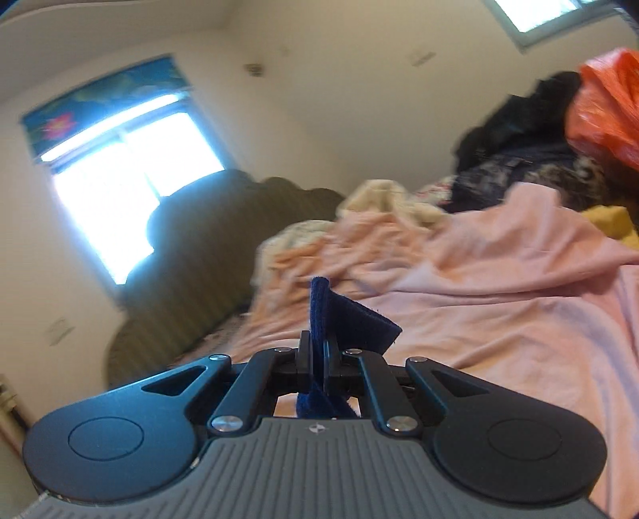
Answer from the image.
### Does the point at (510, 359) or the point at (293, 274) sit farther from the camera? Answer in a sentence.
I'd go with the point at (293, 274).

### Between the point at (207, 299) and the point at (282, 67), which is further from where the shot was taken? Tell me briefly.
The point at (282, 67).

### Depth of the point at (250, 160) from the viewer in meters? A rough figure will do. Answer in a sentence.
I'd say 2.0m.

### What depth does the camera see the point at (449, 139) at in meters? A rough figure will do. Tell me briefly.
Around 1.6m.

